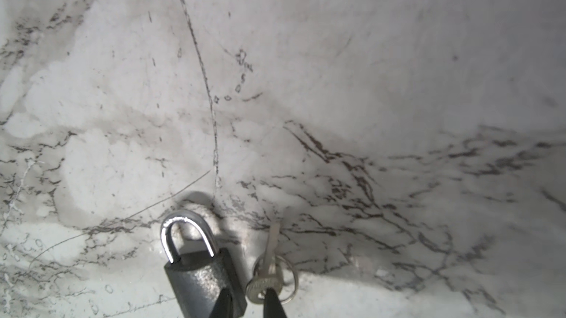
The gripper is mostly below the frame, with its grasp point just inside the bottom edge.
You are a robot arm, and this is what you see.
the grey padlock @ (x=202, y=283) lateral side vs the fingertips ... Left
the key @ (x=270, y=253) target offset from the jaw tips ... 1.0 cm to the right, 1.1 cm up and 1.3 cm forward
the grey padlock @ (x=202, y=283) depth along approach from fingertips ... 1.1 cm
